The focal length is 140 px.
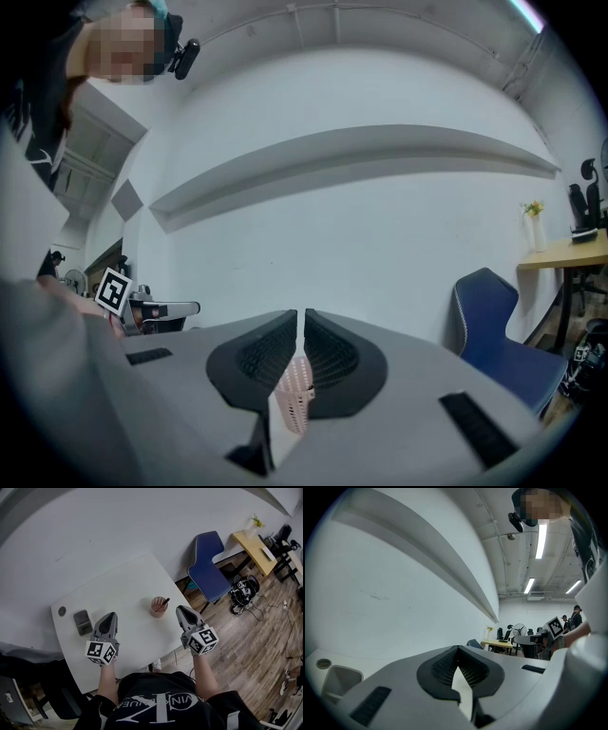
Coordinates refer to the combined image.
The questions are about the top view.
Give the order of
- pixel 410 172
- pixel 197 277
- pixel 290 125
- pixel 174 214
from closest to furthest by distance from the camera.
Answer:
pixel 290 125 → pixel 410 172 → pixel 197 277 → pixel 174 214

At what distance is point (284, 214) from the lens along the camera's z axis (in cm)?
63.9

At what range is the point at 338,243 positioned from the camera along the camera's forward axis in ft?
1.893

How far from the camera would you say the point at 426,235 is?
520mm

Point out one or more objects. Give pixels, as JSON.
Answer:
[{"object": "holder", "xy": [292, 399]}]

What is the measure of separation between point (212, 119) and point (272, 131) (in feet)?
1.786

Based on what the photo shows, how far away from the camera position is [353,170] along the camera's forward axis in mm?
627

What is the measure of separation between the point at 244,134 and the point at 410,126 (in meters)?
0.773

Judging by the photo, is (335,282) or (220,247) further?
(220,247)

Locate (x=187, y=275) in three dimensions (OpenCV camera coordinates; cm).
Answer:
(-67.7, 20.1, 67.7)

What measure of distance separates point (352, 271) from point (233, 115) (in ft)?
3.456

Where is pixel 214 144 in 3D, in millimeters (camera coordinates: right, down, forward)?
(-476, -512, 597)

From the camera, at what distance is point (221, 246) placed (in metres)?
0.666

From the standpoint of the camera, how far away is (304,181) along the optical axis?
25.82 inches

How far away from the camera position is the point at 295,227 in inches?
24.38

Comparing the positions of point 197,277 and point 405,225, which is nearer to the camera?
point 405,225

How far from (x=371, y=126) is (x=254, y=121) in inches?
21.74

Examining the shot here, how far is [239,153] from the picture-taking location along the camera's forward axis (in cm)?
54.3
